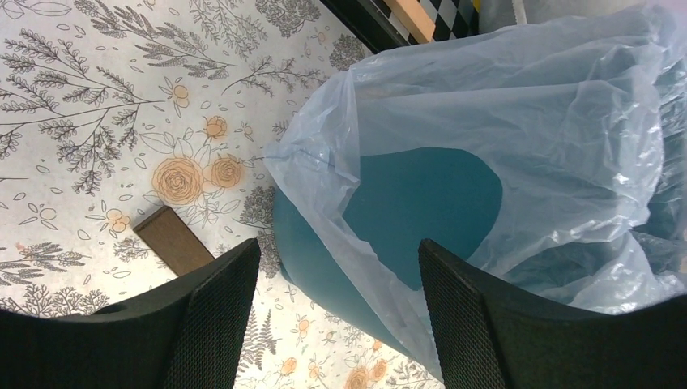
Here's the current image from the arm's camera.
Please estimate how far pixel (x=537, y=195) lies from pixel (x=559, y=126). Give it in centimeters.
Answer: approx. 2.7 cm
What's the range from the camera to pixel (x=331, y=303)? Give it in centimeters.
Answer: approx. 28.1 cm
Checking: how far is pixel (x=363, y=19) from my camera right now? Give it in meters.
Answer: approx. 0.374 m
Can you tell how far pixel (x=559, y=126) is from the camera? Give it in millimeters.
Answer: approx. 129 mm
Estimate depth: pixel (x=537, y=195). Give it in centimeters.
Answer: approx. 13.3 cm
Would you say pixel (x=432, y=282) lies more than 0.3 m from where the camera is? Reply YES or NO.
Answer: NO
